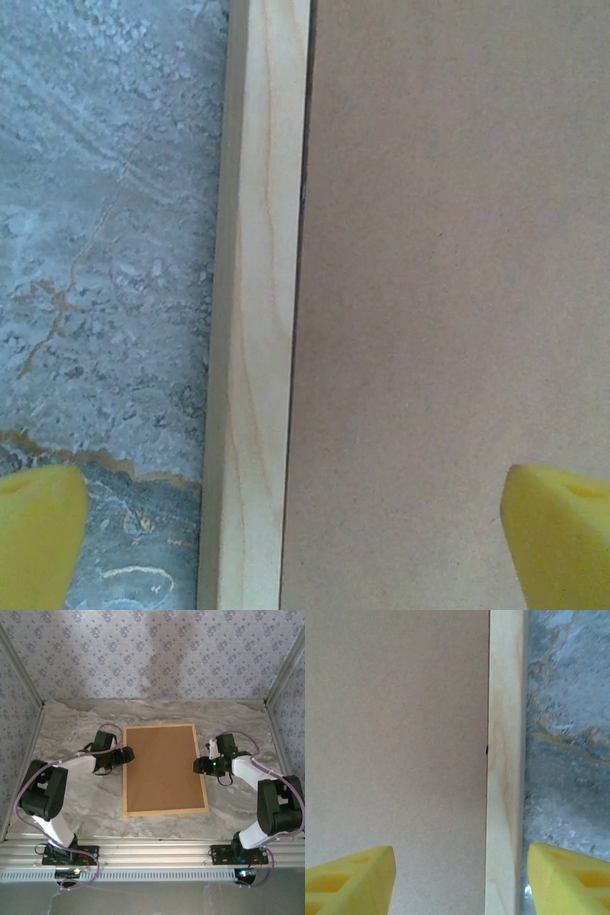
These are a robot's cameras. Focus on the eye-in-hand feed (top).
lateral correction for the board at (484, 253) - Right
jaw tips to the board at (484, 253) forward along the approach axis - 8.9 cm
